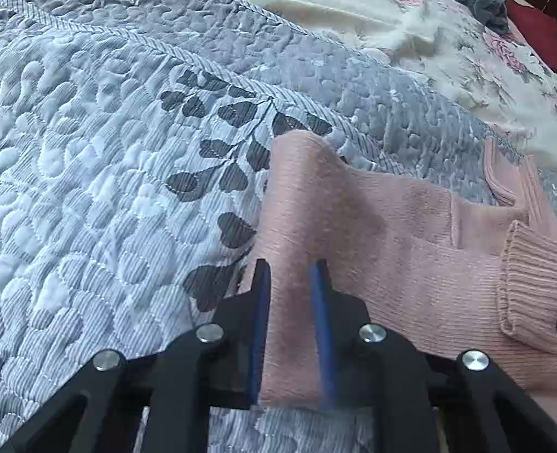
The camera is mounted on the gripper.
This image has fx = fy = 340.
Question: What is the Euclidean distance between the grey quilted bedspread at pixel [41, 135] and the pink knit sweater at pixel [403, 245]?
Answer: 250mm or so.

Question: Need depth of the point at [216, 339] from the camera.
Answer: Maybe 80mm.

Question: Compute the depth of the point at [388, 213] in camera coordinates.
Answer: Approximately 244mm.

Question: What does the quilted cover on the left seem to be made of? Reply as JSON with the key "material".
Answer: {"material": "fabric"}

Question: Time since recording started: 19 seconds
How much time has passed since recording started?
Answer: 19 seconds have passed since recording started.

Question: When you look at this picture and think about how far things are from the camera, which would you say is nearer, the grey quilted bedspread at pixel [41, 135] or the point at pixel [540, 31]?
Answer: The grey quilted bedspread is nearer the lens.

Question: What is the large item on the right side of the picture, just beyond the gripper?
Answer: It is a pink piece of clothing that looks partly folded.

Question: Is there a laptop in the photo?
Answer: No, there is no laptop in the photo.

